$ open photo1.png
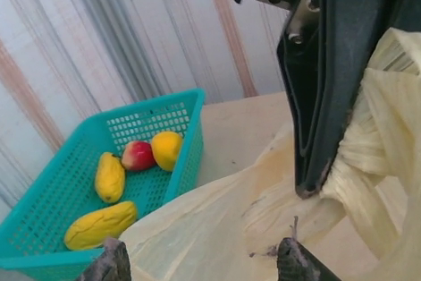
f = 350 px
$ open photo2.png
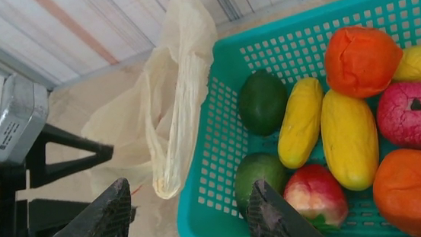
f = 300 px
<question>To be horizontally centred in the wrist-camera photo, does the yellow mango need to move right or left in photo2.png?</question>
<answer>left</answer>
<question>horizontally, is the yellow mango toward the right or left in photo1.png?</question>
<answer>left</answer>
